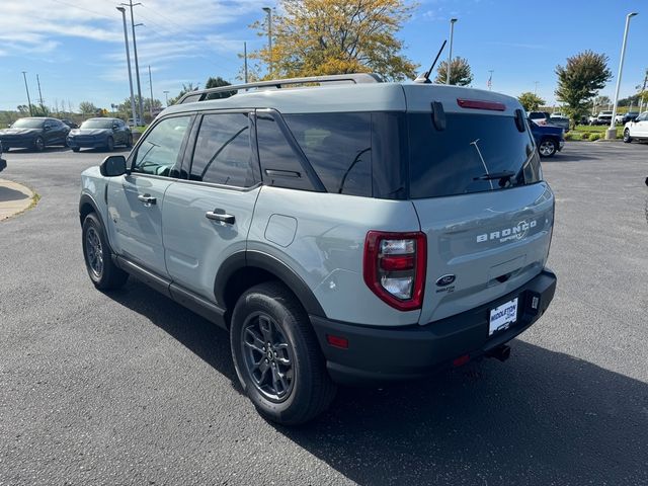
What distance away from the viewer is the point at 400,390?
3.11 m

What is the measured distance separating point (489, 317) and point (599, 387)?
1.32m

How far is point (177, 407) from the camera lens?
288 cm

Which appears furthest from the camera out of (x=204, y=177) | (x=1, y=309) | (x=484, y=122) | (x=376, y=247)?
(x=1, y=309)

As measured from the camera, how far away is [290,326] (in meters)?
2.44

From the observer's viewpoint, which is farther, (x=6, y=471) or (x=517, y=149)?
(x=517, y=149)

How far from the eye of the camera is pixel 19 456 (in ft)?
7.97

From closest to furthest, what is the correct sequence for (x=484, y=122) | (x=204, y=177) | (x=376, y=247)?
(x=376, y=247)
(x=484, y=122)
(x=204, y=177)

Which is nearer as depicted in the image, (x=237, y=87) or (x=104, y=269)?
(x=237, y=87)

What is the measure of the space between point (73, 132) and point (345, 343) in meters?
22.8

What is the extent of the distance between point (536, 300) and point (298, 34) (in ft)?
71.9

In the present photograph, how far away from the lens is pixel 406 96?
219cm

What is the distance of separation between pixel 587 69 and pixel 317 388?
140 feet

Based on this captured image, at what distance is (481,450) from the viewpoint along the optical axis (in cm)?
252

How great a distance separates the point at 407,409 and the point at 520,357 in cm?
118

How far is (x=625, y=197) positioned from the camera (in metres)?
10.3

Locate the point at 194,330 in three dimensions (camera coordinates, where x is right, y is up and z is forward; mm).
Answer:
(-1103, -748, 3943)

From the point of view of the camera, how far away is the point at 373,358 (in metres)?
2.20

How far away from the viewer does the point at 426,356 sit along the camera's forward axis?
85.0 inches

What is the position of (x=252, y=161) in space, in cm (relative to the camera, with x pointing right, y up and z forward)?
(-43, 49, 276)

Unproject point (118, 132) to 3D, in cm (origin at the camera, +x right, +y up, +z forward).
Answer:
(-992, 536, 2233)

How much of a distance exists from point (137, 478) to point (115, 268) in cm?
269

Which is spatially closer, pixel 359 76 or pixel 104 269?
pixel 359 76
